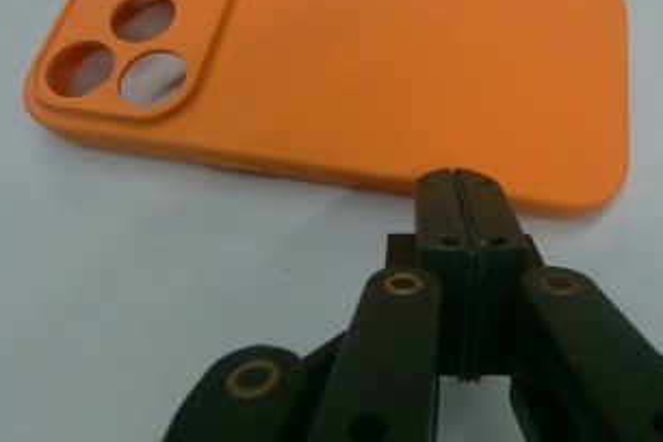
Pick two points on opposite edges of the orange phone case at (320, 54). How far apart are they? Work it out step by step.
Actual size ≈ 14.9 cm
Endpoints: (59, 17), (625, 98)
Apparent size = √((625 − 59)² + (98 − 17)²) = 572 px
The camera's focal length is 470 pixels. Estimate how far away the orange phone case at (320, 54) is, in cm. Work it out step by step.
Distance from the camera = focal length × actual size ÷ apparent size = 470 × 14.9 ÷ 572 = 12.2 cm
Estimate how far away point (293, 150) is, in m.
0.113
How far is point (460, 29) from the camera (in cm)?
12.6
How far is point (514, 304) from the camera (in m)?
0.069
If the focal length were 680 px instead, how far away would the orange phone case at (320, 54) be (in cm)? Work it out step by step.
Distance from the camera = focal length × actual size ÷ apparent size = 680 × 14.9 ÷ 572 = 17.7 cm
